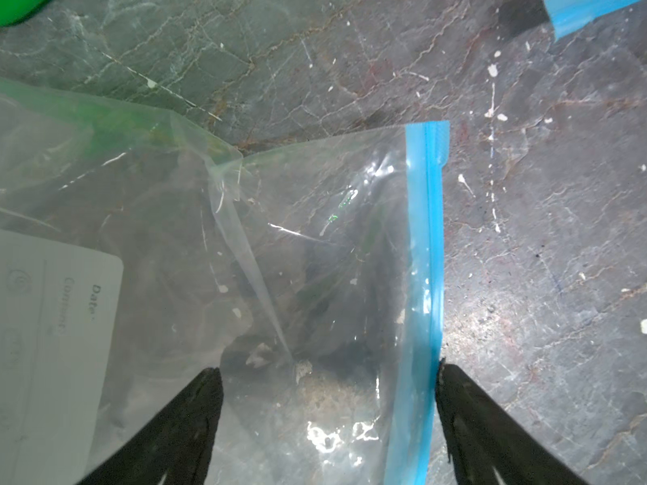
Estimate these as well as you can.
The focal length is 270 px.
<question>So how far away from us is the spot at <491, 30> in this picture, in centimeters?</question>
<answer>11.9 cm.</answer>
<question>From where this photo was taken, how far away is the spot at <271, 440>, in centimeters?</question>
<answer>13.1 cm.</answer>
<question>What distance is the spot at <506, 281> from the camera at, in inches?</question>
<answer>4.9 in.</answer>
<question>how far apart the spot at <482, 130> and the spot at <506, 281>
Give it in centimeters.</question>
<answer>6.7 cm.</answer>
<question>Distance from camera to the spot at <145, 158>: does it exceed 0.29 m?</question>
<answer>No.</answer>
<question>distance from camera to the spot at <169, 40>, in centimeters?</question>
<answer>12.4 cm.</answer>
